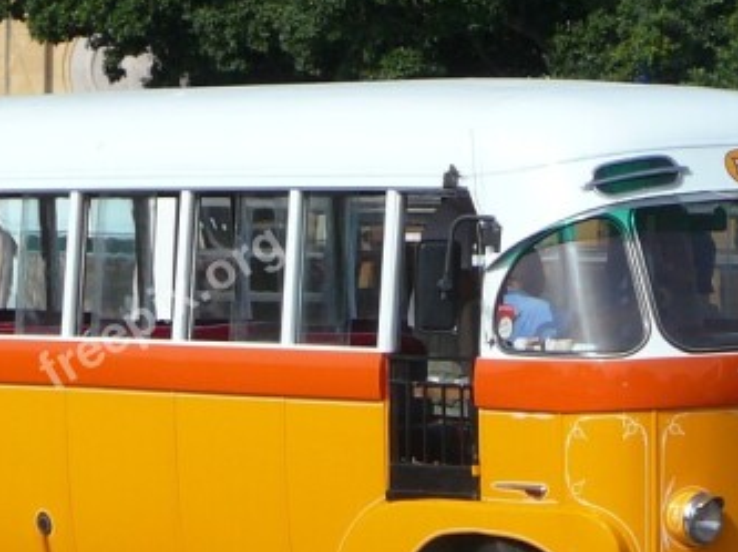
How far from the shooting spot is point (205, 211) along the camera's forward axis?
12.4 m

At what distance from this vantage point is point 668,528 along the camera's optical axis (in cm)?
1084

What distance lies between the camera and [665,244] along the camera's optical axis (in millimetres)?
11219

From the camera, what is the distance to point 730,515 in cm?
1094

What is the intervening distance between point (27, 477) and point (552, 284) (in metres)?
2.96

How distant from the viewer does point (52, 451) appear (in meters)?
12.9

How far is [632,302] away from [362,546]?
1456mm

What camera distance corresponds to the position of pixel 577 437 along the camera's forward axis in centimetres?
1097

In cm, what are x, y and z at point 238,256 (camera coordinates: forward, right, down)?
(1223, -53, -8)

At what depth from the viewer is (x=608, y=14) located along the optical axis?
32475mm

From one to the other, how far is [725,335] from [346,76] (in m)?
23.0

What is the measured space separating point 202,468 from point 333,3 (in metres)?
20.5

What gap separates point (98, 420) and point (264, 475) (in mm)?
1004

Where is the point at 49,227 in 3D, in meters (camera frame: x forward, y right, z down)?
(13.03, -1.39, -0.21)

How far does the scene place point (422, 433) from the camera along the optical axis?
11548 mm

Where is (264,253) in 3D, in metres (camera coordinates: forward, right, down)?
(12.12, -0.42, -0.09)

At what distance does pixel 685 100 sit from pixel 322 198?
1479 mm

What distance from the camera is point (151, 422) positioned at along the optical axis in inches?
490
